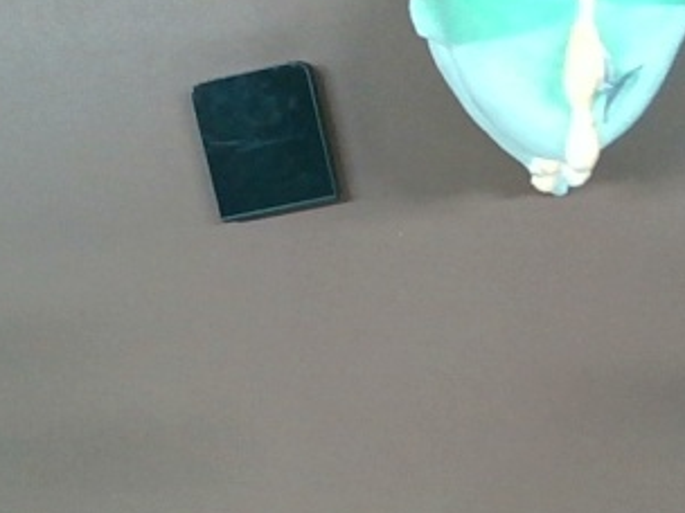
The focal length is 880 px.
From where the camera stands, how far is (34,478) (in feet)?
1.958

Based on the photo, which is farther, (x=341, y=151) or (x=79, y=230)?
(x=79, y=230)

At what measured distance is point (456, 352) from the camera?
537 millimetres

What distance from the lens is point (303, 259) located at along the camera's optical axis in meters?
0.541

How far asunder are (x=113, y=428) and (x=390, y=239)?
22.2cm

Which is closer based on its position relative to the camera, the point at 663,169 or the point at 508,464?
the point at 663,169

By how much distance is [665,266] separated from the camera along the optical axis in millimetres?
508

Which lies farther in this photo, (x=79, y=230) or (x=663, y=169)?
(x=79, y=230)

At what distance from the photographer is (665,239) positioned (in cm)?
50.5

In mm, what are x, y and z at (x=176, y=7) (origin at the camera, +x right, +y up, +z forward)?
(-97, 147, 523)

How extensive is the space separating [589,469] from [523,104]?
0.287 metres

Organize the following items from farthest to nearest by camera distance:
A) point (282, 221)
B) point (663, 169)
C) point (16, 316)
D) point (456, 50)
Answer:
point (16, 316), point (282, 221), point (663, 169), point (456, 50)

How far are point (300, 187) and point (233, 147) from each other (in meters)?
0.047

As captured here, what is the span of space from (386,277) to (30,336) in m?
0.234

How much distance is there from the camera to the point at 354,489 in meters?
0.565

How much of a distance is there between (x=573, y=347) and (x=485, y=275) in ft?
0.231

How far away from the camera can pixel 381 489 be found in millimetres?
562

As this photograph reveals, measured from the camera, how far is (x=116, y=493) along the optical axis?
1.937 feet

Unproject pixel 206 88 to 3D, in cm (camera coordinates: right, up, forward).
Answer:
(-8.0, 9.9, 52.6)

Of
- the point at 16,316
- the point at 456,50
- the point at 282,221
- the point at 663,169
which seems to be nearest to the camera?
the point at 456,50

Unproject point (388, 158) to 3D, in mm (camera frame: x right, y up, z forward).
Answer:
(28, 58, 521)

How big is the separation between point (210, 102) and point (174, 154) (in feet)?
0.132

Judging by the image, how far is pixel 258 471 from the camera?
57.2cm
